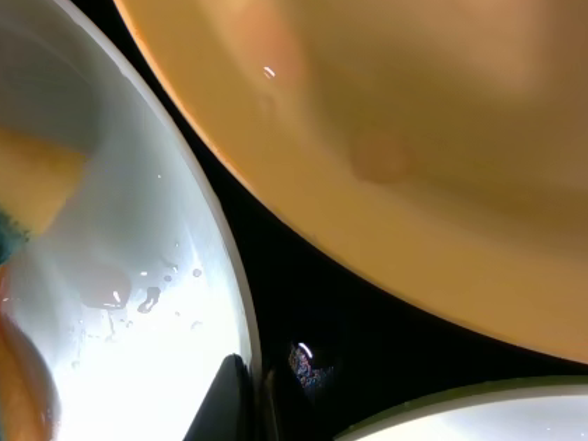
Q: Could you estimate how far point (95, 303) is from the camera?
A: 10.6 cm
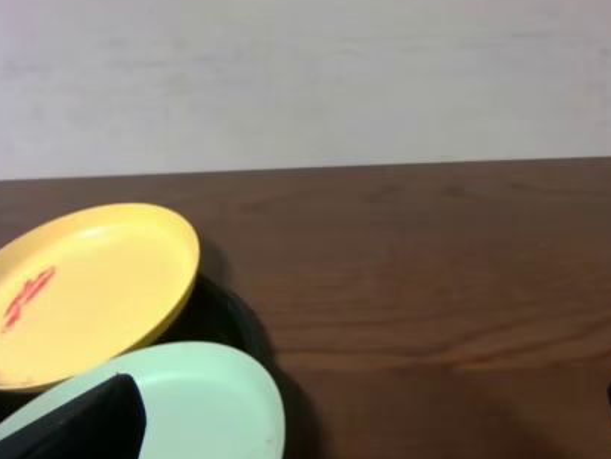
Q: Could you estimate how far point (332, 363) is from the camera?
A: 34.0 cm
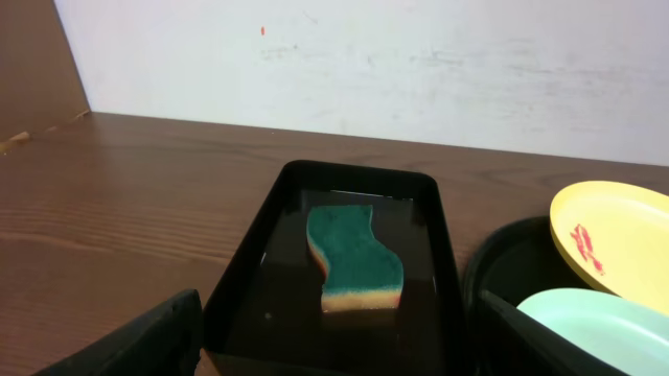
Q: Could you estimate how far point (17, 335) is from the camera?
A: 25.7 cm
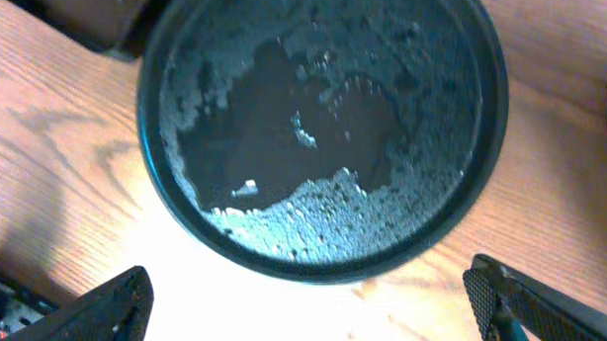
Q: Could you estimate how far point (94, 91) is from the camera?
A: 35.8 cm
